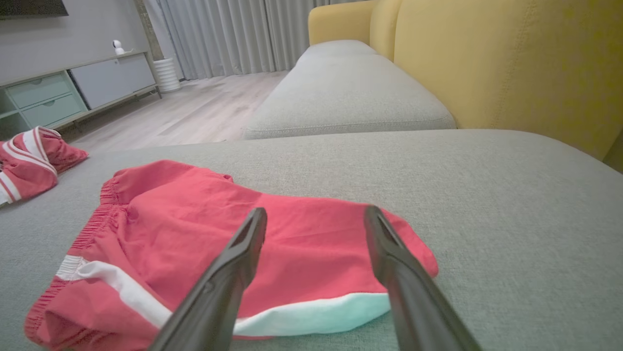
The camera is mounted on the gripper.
<question>Can you tell me whether the point at 382,63 or the red cloth at 217,220 is closer to the camera?</question>
<answer>red cloth at 217,220</answer>
<question>Roughly how far is the red cloth at 217,220 from the point at 90,64 in the actual scene in feet? Roughly is fine.</question>
<answer>9</answer>
<question>So how far is the point at 169,110 from the point at 169,50 in feet? Roughly is fine.</question>
<answer>6</answer>
<question>What depth does the camera see the point at 126,86 at in feet? Roughly is fine.</question>
<answer>8</answer>
